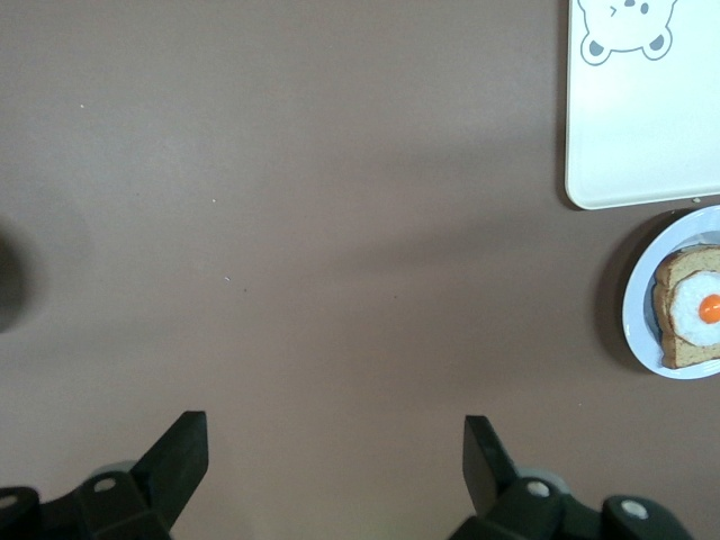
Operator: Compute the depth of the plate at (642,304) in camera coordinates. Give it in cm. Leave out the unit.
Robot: 52.0
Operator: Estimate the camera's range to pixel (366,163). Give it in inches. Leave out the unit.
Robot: 18.3
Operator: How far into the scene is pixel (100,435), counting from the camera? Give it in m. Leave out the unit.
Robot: 0.507
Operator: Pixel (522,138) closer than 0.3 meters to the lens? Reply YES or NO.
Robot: NO
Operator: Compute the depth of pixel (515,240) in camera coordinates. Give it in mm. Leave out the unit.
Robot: 508
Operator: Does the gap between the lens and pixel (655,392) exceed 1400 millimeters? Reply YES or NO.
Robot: NO
